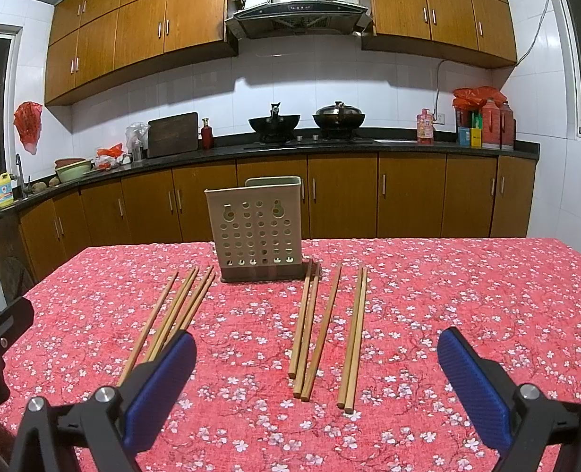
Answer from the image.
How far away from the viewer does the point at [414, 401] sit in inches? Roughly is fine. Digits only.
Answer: 8
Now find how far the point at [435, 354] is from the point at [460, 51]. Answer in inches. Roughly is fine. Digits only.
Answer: 83
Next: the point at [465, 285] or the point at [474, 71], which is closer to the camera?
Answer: point at [465, 285]
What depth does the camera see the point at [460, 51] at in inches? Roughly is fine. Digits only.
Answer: 57
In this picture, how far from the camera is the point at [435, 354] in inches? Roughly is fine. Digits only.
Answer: 10
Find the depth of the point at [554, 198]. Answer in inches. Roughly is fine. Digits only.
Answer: 49
